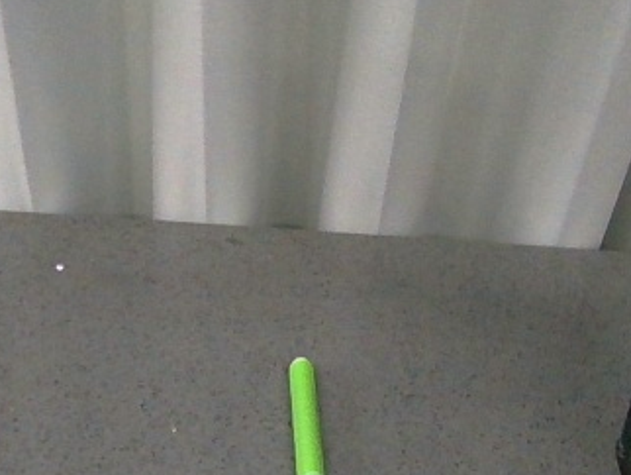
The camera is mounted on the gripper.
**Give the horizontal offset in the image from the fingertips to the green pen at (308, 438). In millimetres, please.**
right 39

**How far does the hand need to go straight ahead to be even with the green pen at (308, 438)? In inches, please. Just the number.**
10

